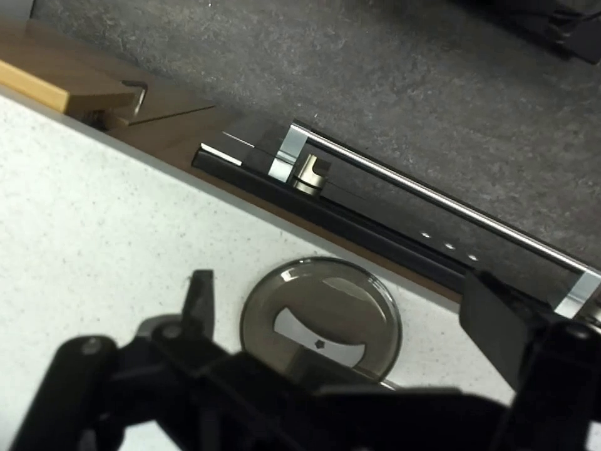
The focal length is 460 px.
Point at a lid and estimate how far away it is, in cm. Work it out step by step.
Position in the image: (318, 309)
Endpoints: (240, 327), (398, 315)
Span in pixels = √((398 − 240)² + (327 − 315)²) = 158 px
Physical span ≈ 10.9 cm
Distance from the camera = focal length × physical span / span in pixels = 460 × 10.9 / 158 = 31.7 cm
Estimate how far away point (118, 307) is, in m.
0.34
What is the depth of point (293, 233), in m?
0.32
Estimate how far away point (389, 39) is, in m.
1.03
